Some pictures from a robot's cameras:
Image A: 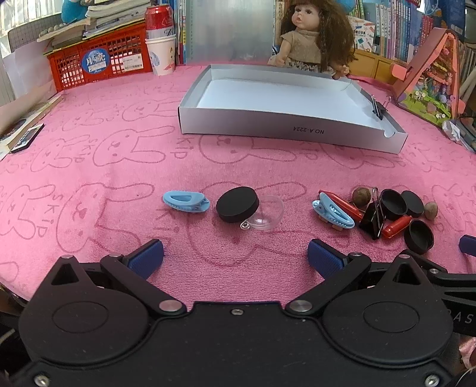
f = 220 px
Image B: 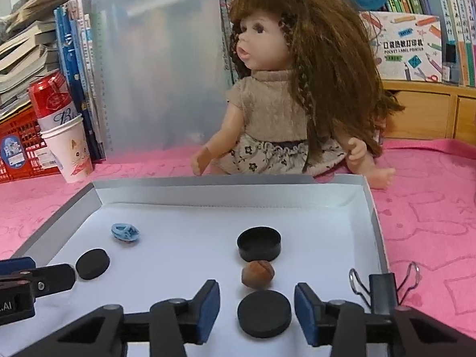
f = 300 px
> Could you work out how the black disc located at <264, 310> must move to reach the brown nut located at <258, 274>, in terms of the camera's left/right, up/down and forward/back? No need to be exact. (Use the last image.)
left by 0 centimetres / up by 2 centimetres / forward by 2 centimetres
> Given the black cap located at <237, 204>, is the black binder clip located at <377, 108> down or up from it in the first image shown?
up
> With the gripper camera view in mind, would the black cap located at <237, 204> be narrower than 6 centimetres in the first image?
yes
